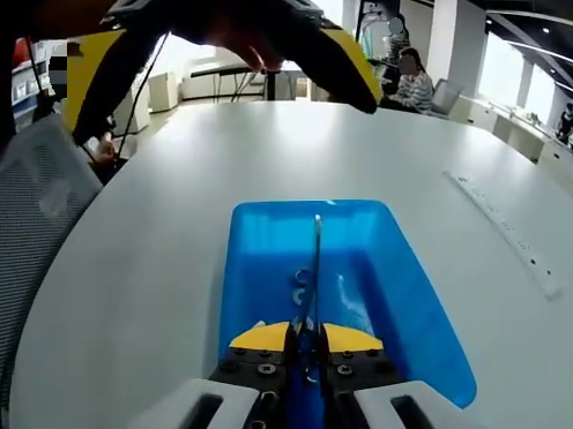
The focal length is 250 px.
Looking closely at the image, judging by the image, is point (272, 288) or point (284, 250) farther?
point (284, 250)

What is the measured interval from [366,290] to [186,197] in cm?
22.9

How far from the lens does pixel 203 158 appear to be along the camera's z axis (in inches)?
14.65

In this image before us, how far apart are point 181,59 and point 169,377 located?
4.70 meters

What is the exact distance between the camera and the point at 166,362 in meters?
0.13

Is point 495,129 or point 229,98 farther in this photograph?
point 229,98

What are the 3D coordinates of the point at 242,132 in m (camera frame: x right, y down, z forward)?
(-0.092, -0.166, 0.470)

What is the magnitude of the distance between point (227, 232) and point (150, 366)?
146 mm

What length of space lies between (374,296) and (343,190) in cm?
15.9

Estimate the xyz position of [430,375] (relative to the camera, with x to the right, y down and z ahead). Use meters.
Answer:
(0.081, 0.095, 0.101)

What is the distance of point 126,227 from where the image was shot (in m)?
0.24

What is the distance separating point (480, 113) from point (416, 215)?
3.32 m

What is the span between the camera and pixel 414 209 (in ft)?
0.90

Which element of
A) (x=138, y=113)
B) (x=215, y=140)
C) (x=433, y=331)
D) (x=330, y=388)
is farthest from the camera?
(x=138, y=113)

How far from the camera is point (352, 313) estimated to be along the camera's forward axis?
165 mm

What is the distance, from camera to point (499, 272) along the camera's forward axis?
18.5 cm

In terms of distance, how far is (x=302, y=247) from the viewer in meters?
0.21

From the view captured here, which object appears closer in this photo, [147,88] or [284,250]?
[284,250]

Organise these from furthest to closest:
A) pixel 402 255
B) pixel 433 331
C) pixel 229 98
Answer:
1. pixel 229 98
2. pixel 402 255
3. pixel 433 331

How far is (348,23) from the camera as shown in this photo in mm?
2887

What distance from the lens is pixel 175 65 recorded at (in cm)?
343.3

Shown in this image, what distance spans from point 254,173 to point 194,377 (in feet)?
0.86

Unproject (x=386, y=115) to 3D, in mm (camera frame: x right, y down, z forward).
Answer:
(296, -301, 650)
